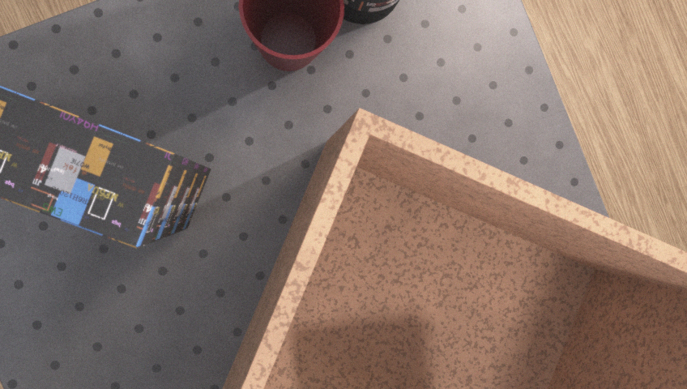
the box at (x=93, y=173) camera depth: 34.9cm
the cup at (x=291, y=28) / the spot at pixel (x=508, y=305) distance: 33.1cm
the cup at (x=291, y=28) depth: 56.8cm
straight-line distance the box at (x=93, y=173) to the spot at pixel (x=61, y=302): 25.1cm
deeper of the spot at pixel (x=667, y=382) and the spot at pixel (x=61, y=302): The spot at pixel (x=61, y=302)
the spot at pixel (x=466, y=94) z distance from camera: 59.1cm
